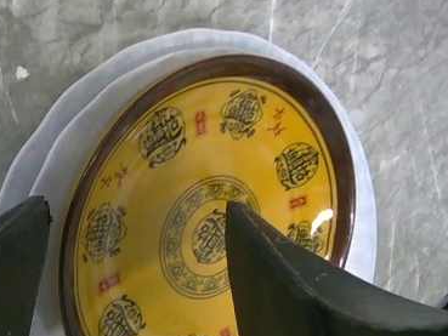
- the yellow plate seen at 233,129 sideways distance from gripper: 3.9 cm to the right.
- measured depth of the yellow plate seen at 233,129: 20.2 cm.
